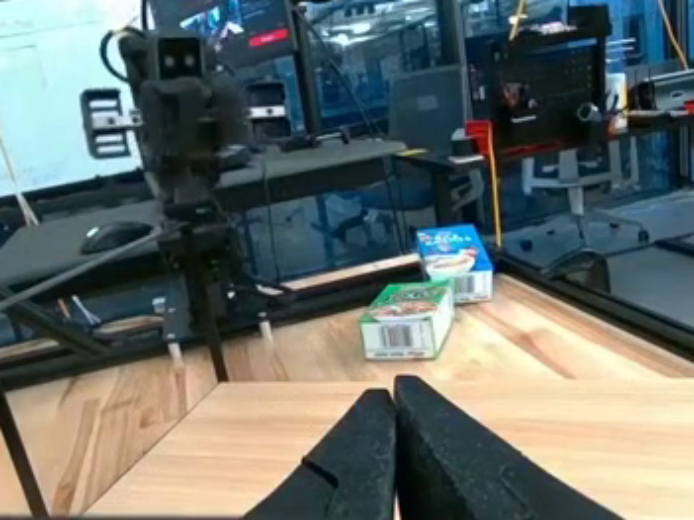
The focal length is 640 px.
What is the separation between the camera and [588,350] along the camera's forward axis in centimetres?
56.9

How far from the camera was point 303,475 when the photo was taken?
67 millimetres

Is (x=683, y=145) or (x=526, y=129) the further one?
(x=683, y=145)

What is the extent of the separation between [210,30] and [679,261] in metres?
2.868

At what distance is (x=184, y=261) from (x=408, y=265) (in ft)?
0.938

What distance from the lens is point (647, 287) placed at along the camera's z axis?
3.057 meters

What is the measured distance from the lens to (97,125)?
1.795 ft

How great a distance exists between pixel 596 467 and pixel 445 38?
3559mm

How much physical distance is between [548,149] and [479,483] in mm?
2576

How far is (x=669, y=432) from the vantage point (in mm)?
357

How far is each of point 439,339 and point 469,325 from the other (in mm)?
58

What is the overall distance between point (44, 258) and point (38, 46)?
2426 millimetres

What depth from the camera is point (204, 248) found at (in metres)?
0.717

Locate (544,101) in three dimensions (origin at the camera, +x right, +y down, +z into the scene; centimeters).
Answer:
(72.2, -57.5, 241.3)

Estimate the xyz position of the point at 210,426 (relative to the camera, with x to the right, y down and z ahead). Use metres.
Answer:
(-0.097, 0.118, 0.450)

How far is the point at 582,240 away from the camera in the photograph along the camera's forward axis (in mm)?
3500

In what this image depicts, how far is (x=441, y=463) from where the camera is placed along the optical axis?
7.3 centimetres

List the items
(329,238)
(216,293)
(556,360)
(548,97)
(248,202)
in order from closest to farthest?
(556,360)
(216,293)
(248,202)
(548,97)
(329,238)

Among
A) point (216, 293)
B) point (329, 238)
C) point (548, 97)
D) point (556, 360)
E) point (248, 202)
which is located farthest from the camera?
point (329, 238)

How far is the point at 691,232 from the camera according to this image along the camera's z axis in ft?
11.590

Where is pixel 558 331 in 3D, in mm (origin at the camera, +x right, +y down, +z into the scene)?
(202, 69, 620)

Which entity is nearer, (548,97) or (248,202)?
(248,202)

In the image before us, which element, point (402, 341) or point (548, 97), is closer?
point (402, 341)
